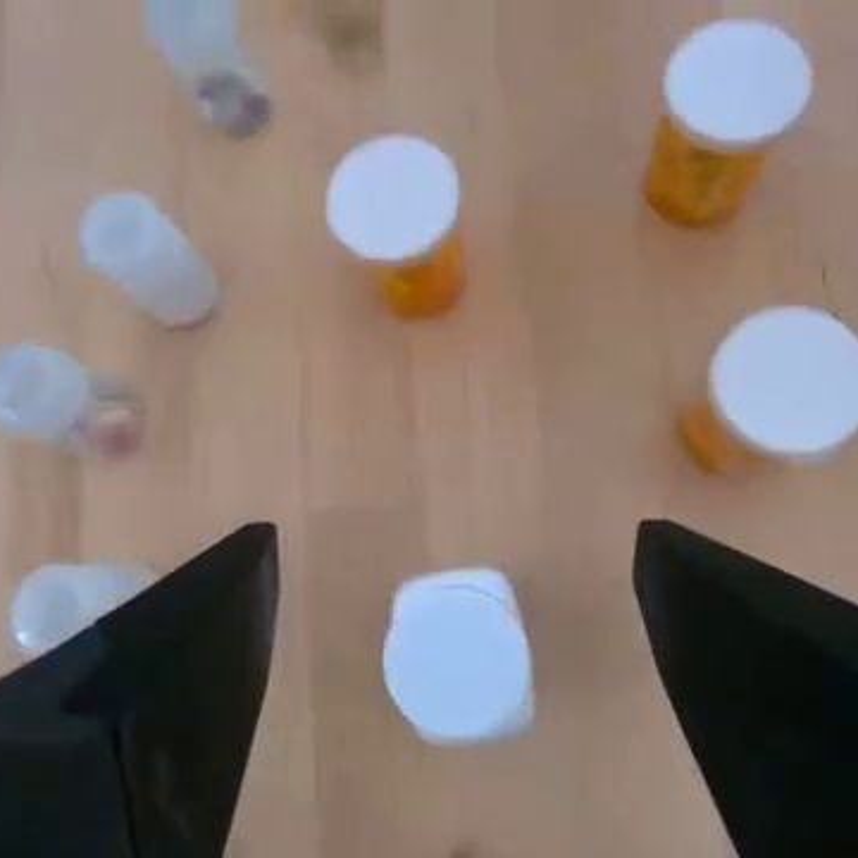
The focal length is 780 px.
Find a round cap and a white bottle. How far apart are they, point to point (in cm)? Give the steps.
Round cap: pixel (394, 182), depth ≈ 25.6 cm
White bottle: pixel (141, 253), depth ≈ 27.1 cm
Difference in the image plane ≈ 9.1 cm
Depth difference = 27.1 − 25.6 = 1.5 cm
Total distance = √(difference in the image plane² + depth difference²) = √(9.1² + 1.5²) = 9.2 cm
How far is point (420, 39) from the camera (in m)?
0.343
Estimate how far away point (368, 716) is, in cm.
28.2
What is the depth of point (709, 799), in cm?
26.1
